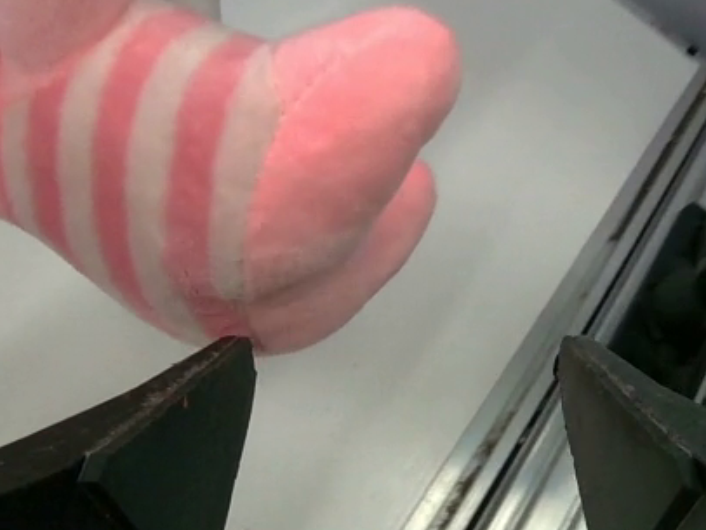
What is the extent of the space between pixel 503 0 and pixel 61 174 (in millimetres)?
490

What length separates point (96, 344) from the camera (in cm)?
38.9

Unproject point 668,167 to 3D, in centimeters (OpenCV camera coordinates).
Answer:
(25.5, -7.9, 52.6)

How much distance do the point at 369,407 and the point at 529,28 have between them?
339mm

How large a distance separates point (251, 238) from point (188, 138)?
21mm

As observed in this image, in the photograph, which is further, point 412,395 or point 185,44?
point 412,395

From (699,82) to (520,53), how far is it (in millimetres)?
177

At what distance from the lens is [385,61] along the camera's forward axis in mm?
127

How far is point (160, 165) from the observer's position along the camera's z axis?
132 millimetres

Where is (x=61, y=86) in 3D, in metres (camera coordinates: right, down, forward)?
(-0.055, -0.034, 0.135)

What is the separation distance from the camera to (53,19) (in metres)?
0.13

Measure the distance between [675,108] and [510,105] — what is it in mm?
159

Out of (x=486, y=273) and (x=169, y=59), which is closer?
(x=169, y=59)

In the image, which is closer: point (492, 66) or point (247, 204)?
point (247, 204)

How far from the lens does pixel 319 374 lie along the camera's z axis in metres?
0.41

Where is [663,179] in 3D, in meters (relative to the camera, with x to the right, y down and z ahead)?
(0.248, -0.068, 0.521)

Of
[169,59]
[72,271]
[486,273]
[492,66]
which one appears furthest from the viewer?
[492,66]

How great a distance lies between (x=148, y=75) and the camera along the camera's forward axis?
0.428 ft

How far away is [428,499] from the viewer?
1.284 ft

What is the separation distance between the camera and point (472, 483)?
1.313 ft

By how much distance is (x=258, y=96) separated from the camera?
0.413 feet

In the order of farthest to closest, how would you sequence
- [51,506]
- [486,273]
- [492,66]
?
1. [492,66]
2. [486,273]
3. [51,506]

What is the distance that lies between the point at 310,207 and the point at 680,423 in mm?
74
